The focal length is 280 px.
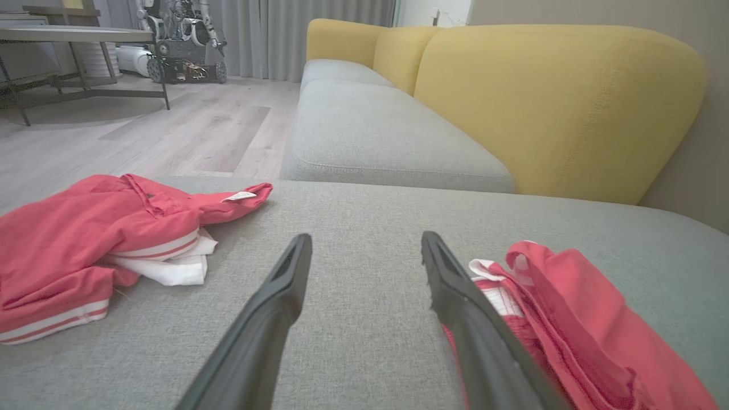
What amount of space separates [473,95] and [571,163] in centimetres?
46.3

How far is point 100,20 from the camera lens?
102.86 inches

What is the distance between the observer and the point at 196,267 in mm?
229

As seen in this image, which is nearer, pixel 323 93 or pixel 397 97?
pixel 323 93

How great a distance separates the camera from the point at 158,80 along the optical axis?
8.248ft

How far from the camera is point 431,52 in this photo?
1328 mm

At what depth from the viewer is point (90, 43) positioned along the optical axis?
211.0 centimetres

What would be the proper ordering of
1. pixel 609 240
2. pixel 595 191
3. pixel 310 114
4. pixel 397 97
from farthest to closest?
1. pixel 397 97
2. pixel 310 114
3. pixel 595 191
4. pixel 609 240

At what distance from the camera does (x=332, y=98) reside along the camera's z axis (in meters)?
1.007

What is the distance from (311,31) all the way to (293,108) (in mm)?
834

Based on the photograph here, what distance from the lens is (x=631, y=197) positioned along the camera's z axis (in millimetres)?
674

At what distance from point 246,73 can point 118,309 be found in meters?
3.794

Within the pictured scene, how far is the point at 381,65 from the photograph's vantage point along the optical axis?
2245 millimetres

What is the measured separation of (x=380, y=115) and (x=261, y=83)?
2.828 meters

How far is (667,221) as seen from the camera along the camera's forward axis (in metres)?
0.473

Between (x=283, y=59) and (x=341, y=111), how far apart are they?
3.059m

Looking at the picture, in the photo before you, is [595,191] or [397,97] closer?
[595,191]

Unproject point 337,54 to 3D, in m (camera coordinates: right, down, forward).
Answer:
(-0.256, -1.532, 2.588)

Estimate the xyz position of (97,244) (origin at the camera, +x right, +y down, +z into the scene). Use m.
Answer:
(-0.198, 0.020, 0.198)

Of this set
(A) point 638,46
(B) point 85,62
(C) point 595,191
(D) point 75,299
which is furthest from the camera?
(B) point 85,62

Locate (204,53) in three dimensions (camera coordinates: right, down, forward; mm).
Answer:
(-1614, -1658, 2737)

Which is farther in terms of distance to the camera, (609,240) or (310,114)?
(310,114)

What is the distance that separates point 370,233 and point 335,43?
2.776 meters
